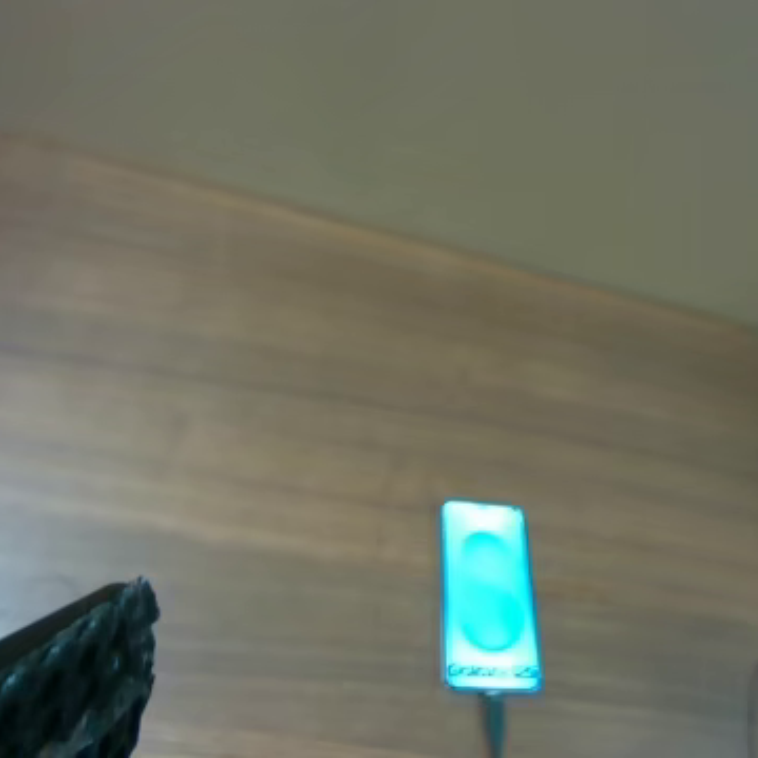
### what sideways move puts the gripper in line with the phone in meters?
Right: 0.007 m

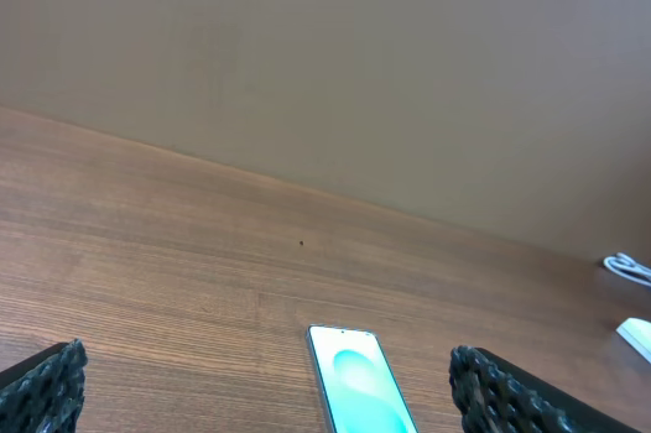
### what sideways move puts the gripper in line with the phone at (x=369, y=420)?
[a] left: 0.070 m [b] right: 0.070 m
[b] right: 0.070 m

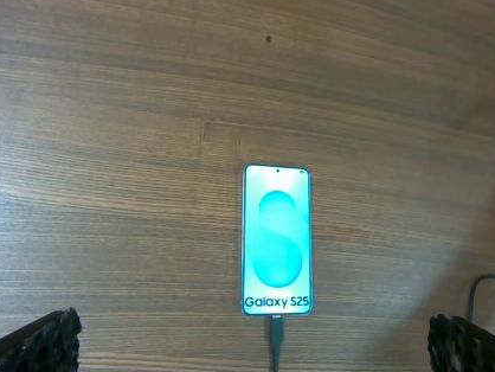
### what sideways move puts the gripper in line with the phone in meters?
Right: 0.016 m

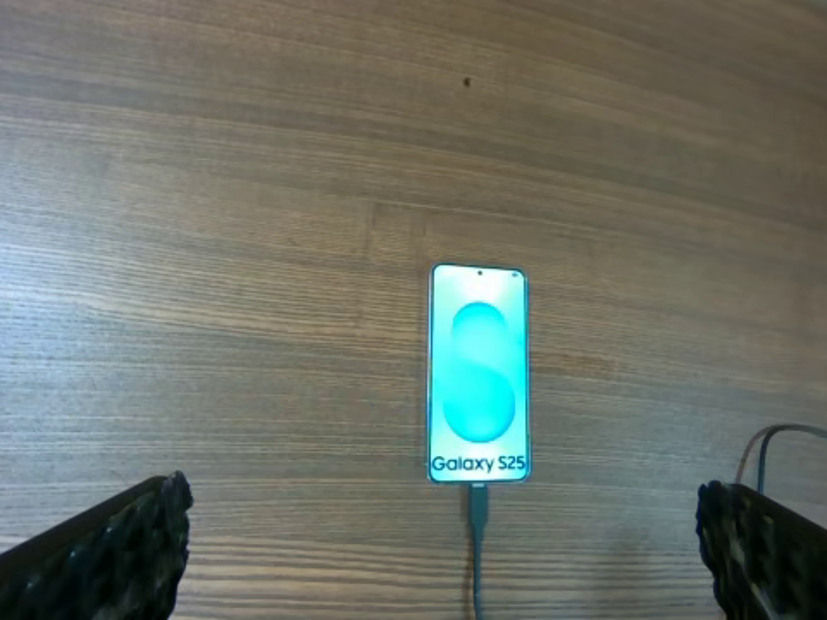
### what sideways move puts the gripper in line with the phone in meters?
Right: 0.016 m

